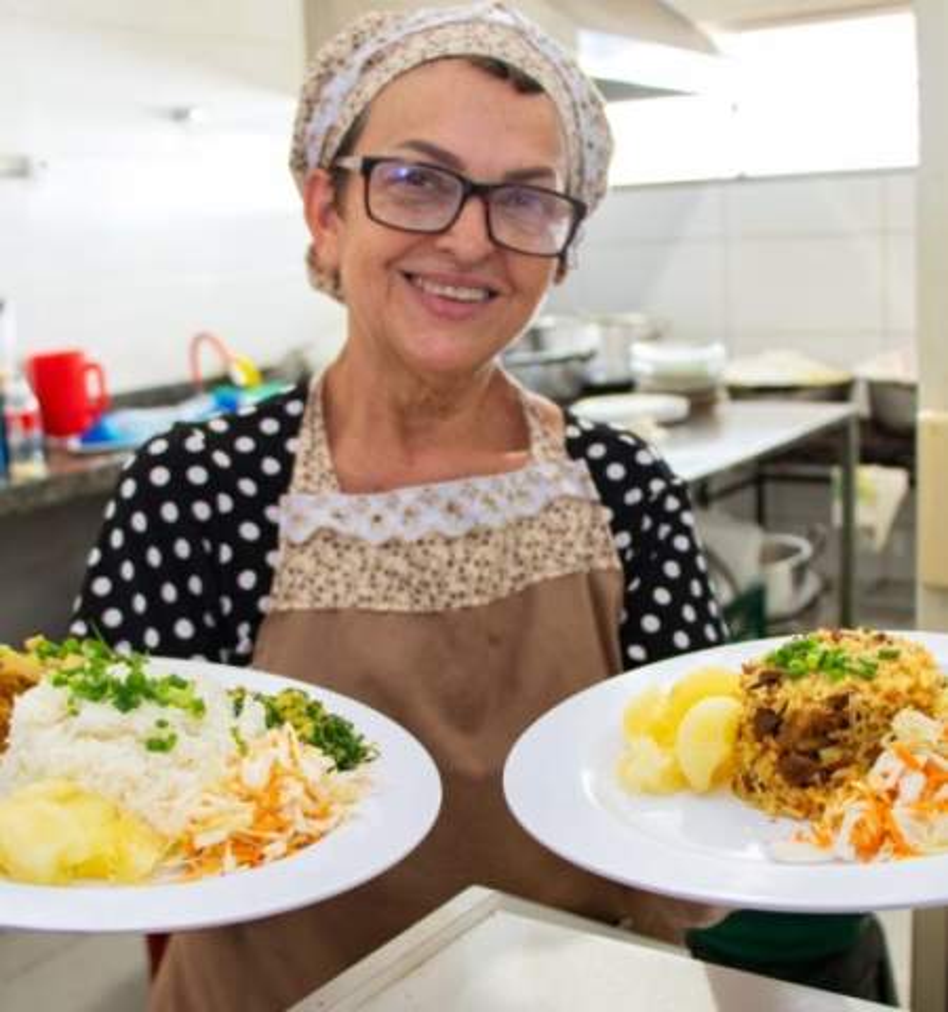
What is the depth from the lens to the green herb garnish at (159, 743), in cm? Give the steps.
Edge pixels: (145, 746), (177, 740)
Actual span across the view ≈ 2.1 cm
Apparent span = √((177 - 145)² + (746 - 740)²) = 33 px
Focal length ≈ 1450 px
Depth = focal length · actual span / apparent span = 1450 · 2.1 / 33 = 92.3 cm
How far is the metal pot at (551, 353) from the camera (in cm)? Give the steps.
Edge pixels: (577, 317), (542, 395)
Actual span across the view ≈ 22.5 cm
Apparent span = √((577 - 542)² + (395 - 317)²) = 85 px
Depth = focal length · actual span / apparent span = 1450 · 22.5 / 85 = 383.8 cm
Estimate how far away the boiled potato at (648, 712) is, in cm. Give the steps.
Edge pixels: (655, 686), (655, 738)
Actual span across the view ≈ 3.8 cm
Apparent span = 738 - 686 = 52 px
Depth = focal length · actual span / apparent span = 1450 · 3.8 / 52 = 106.0 cm
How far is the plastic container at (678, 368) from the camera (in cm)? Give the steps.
Edge pixels: (631, 366), (725, 369)
Actual span across the view ≈ 25.0 cm
Apparent span = √((725 - 631)² + (369 - 366)²) = 94 px
Depth = focal length · actual span / apparent span = 1450 · 25.0 / 94 = 385.6 cm
